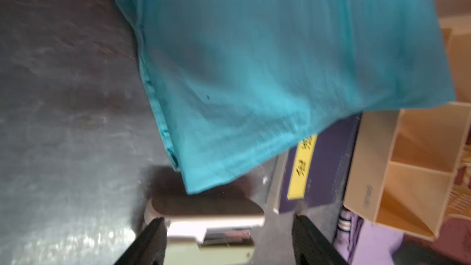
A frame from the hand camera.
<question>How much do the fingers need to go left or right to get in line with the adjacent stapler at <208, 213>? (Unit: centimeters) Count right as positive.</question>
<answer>-1.6</answer>
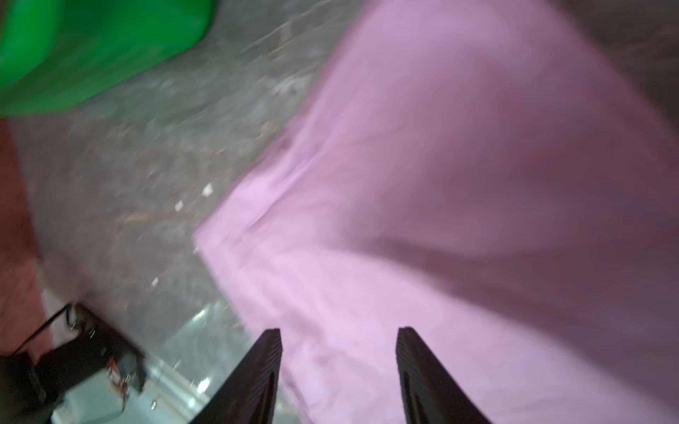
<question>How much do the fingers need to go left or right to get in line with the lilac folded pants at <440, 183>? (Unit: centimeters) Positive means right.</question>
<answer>5.3</answer>
